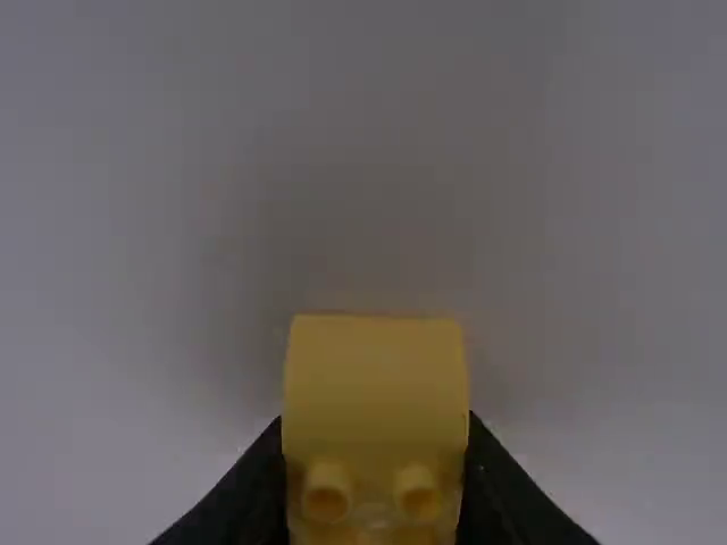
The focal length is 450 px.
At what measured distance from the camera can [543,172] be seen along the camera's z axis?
72 mm

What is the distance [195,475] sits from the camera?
11.9 centimetres

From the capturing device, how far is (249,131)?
0.234ft

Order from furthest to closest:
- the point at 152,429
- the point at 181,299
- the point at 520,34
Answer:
the point at 152,429 → the point at 181,299 → the point at 520,34

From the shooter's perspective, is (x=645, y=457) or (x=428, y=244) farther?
(x=645, y=457)

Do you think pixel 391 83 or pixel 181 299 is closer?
pixel 391 83

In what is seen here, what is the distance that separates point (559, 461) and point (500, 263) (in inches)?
2.33

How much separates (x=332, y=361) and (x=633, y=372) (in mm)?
63

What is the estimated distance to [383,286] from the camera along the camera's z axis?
3.34 inches

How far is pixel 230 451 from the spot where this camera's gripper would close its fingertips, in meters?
0.043

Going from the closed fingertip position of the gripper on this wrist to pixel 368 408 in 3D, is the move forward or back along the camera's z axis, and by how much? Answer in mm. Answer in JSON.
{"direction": "back", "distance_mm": 17}

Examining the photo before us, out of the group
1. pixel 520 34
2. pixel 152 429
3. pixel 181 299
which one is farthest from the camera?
pixel 152 429

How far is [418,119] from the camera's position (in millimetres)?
69

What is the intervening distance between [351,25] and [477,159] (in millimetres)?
28

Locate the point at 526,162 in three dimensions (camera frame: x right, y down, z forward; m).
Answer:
(0.025, -0.018, 0.071)

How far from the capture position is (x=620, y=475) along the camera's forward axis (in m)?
0.110

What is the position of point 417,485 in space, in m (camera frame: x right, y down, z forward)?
(0.007, 0.035, 0.074)

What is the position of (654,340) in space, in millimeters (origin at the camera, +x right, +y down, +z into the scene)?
(56, 13, 88)

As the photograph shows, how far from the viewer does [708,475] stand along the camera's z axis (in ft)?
0.353

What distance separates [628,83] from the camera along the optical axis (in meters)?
0.065

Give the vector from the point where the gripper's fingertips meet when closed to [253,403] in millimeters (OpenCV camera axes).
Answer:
(-28, -5, 9)

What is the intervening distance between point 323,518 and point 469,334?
0.141ft

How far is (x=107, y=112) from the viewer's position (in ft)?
0.232

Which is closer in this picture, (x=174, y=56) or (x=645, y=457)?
(x=174, y=56)

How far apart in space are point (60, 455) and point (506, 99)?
0.454ft

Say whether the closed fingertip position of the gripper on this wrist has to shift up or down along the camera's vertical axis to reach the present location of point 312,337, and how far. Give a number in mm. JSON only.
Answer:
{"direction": "up", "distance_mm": 23}

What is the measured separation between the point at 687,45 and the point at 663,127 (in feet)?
0.036
